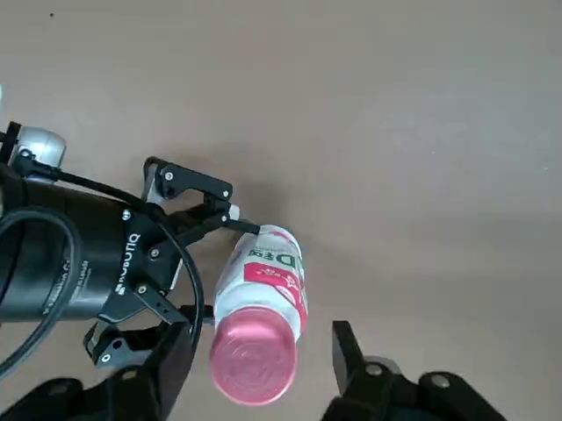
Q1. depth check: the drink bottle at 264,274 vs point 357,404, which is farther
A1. That would be the drink bottle at 264,274.

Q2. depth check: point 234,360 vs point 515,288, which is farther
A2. That would be point 515,288.

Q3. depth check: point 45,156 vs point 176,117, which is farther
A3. That would be point 176,117.

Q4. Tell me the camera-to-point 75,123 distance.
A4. Point 75,123 sits about 33.6 centimetres away.

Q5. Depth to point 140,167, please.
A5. I'd estimate 34.0 centimetres.

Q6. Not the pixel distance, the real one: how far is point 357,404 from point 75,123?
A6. About 36.5 centimetres, straight-line.

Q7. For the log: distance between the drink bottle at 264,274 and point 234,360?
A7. Just about 4.9 centimetres.

